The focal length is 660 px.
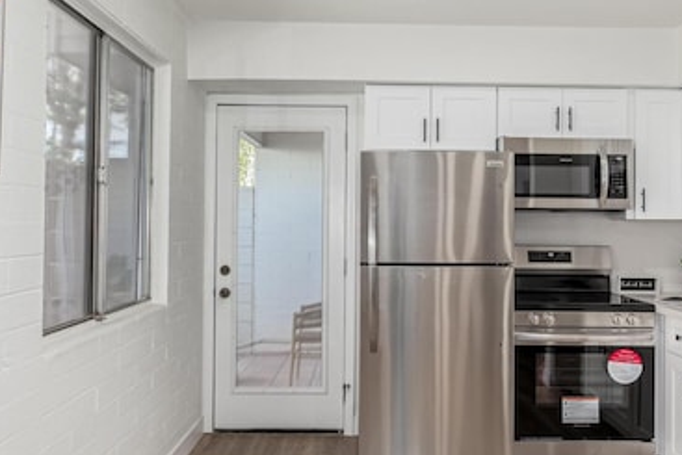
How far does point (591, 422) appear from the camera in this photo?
11.0ft

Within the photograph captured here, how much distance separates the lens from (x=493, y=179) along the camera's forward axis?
128 inches

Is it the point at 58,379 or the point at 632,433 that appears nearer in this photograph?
the point at 58,379

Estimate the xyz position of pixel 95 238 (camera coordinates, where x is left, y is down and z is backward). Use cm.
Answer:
(98, 5, -272)

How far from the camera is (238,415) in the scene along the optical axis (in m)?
4.19

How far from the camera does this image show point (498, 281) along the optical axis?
3.25 meters

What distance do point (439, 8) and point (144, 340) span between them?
217 centimetres

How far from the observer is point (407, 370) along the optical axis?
3.25 metres

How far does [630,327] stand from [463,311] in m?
0.91

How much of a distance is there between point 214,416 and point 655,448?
101 inches

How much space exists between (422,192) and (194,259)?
1.48 m

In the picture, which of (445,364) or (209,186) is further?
(209,186)

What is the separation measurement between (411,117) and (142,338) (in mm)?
1840

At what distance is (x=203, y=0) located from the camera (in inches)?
134

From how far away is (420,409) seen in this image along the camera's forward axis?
325 cm

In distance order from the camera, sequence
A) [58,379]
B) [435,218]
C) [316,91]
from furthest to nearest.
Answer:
[316,91]
[435,218]
[58,379]

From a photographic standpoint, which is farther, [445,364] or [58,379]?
[445,364]

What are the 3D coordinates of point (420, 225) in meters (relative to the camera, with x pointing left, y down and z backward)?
(-0.40, -0.01, -3.25)

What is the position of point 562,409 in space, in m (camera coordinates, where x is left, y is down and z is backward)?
(-1.15, 0.94, -3.35)

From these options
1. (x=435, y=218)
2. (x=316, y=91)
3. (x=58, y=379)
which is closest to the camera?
(x=58, y=379)

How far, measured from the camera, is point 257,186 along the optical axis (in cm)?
419

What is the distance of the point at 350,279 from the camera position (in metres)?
4.15

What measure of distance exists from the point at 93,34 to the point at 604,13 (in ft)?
8.19
